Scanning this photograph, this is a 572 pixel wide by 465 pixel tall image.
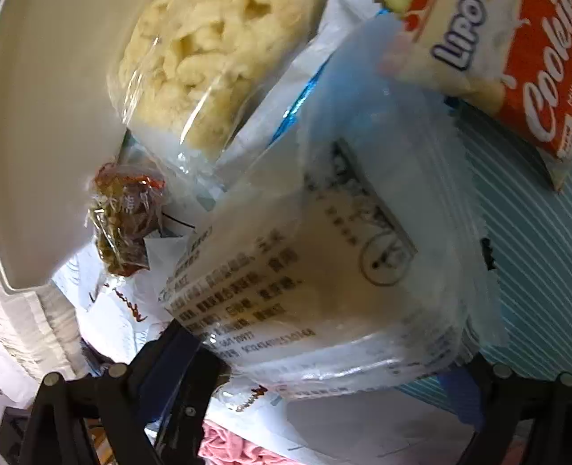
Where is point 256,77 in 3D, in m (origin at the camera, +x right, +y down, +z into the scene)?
(-0.009, -0.043, 0.067)

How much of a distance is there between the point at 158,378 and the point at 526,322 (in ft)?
0.517

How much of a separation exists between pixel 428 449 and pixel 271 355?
20.6 cm

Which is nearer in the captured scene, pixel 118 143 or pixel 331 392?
pixel 331 392

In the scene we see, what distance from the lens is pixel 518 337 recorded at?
3.58 inches

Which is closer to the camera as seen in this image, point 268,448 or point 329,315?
point 329,315

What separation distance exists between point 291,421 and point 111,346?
22.3 centimetres

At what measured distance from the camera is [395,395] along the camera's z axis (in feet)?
0.431

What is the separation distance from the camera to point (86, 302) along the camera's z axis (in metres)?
0.231

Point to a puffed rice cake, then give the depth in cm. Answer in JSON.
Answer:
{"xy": [214, 30], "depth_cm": 6.1}

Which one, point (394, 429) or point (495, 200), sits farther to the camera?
point (394, 429)

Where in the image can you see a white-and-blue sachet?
[290,106]

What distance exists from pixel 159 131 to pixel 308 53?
5.4cm

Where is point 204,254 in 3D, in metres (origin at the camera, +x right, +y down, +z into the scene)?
(-0.021, 0.006, 0.070)

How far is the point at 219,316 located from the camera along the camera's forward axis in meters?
0.071

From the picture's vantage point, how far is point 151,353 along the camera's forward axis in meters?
0.079

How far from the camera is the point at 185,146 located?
8.2 centimetres

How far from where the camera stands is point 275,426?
19.3cm

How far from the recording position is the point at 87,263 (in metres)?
0.190

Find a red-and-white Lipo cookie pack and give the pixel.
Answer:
[526, 57]
